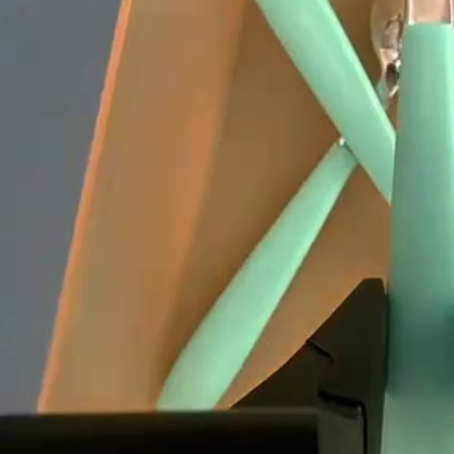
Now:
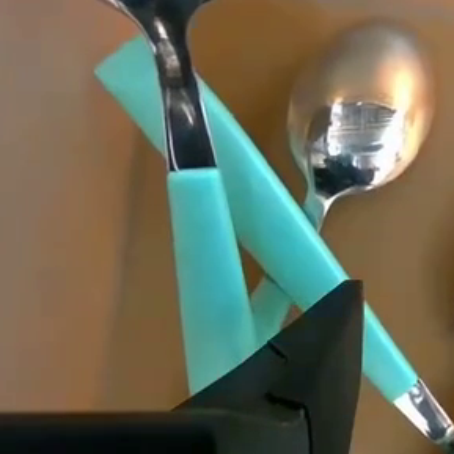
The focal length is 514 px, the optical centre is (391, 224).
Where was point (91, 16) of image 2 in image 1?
out of view
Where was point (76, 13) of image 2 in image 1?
out of view
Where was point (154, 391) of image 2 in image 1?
[247, 225]
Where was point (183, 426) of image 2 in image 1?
on the gripper
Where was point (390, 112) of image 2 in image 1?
out of view
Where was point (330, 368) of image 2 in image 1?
on the gripper
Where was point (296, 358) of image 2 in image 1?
on the gripper
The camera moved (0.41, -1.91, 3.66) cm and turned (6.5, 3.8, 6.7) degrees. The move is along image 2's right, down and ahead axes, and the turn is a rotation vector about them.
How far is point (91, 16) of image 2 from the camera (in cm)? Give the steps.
Match in image 1: out of view, so can't triangulate
Depth by eye ≈ 14.5 cm
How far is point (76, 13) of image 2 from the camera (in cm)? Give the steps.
Match in image 1: out of view, so can't triangulate
Depth by eye ≈ 14.5 cm
